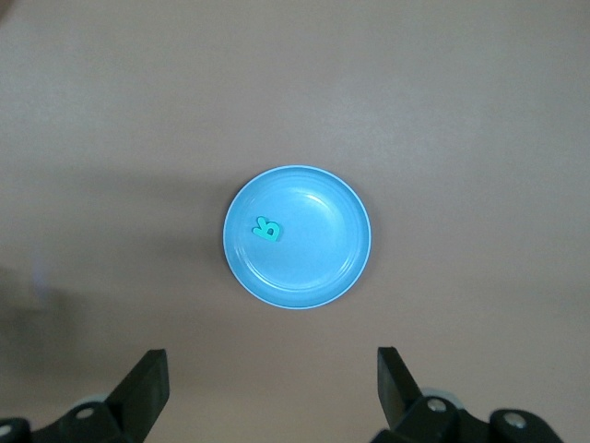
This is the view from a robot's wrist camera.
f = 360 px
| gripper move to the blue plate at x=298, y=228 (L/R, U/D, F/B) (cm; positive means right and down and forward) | [+1.6, -1.4, +33.2] |
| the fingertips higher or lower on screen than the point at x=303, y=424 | higher |
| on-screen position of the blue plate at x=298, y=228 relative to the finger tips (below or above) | above |
